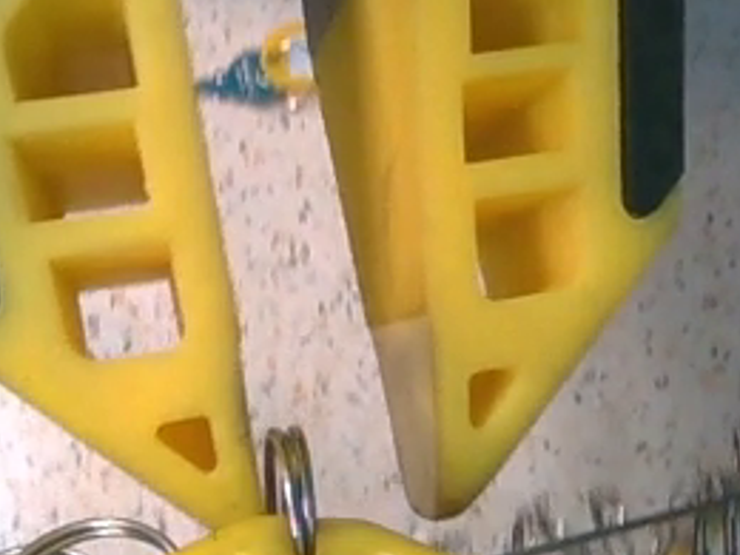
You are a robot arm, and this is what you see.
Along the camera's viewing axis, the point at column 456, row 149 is 10.1 centimeters out.
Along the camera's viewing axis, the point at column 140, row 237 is 9.6 centimeters out.
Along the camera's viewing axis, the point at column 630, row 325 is 29.3 centimeters out.
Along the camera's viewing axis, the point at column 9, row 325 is 9.6 centimeters out.
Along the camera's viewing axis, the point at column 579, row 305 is 10.8 centimeters out.
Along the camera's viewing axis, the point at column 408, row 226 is 10.8 centimeters out.
